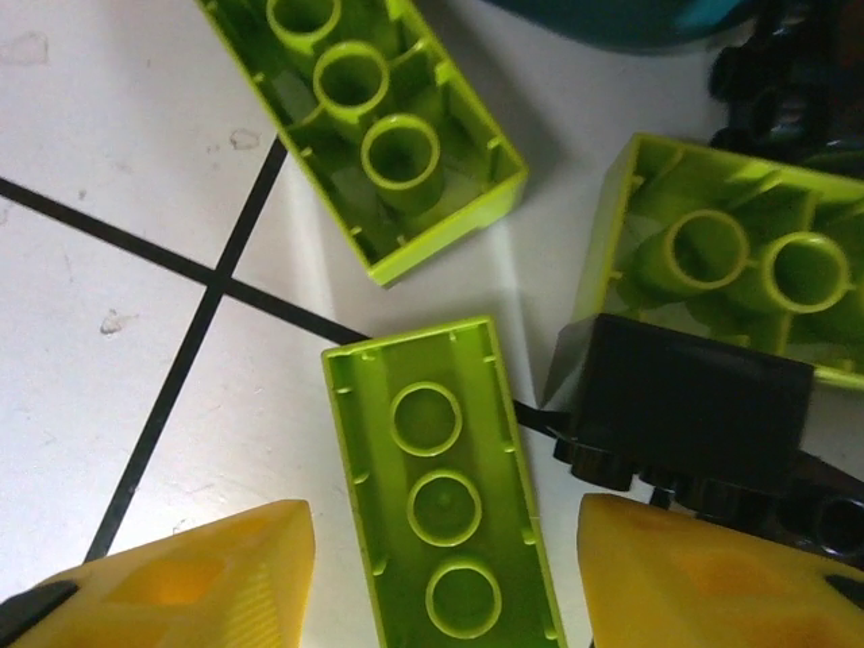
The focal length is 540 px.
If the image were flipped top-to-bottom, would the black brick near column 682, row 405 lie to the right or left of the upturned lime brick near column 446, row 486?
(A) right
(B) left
A

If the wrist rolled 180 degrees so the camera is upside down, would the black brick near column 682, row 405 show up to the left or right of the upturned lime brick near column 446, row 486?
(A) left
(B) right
A

